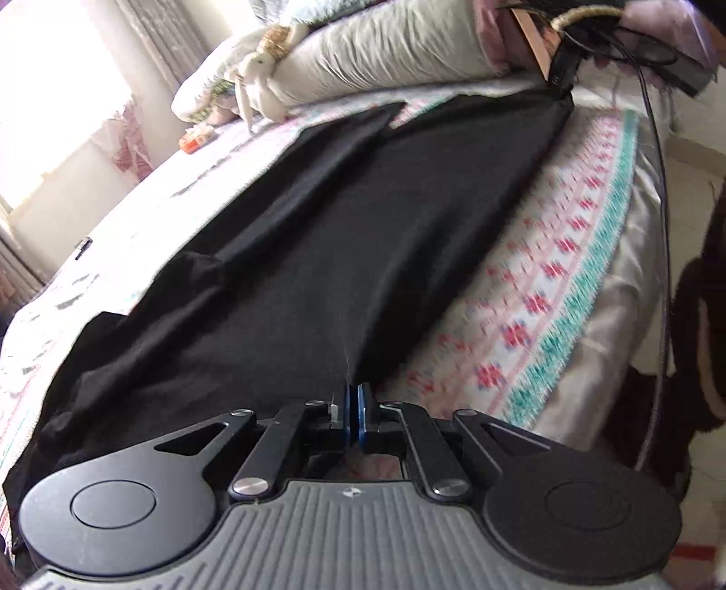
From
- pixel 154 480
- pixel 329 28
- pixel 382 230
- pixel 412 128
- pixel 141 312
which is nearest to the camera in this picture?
pixel 154 480

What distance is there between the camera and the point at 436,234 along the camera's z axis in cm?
22.8

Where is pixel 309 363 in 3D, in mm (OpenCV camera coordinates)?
(-26, 31, 200)

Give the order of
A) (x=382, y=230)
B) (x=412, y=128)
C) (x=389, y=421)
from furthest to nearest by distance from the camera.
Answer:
(x=412, y=128), (x=382, y=230), (x=389, y=421)

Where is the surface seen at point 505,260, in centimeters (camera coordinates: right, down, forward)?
(9.7, -3.3, 19.9)

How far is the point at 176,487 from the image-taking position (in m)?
0.056

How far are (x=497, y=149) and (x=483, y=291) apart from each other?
181 millimetres

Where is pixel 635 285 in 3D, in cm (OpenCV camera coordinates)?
(16.6, -1.5, 14.7)

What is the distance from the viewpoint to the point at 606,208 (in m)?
0.186

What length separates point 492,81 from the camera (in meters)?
0.435

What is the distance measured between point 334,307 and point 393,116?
37.9 centimetres

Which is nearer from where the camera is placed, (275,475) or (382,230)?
(275,475)

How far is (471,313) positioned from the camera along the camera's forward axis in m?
0.186

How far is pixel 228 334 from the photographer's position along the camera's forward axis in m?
0.255

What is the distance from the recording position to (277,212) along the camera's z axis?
1.135 feet

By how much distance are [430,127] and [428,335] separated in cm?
30.6

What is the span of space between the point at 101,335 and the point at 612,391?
467 millimetres

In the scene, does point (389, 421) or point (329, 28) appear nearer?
point (389, 421)

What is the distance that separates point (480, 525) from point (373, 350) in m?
0.135

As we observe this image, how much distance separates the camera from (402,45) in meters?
0.442

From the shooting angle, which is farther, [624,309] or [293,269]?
[293,269]

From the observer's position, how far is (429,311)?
194mm

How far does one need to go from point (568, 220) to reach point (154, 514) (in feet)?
0.859
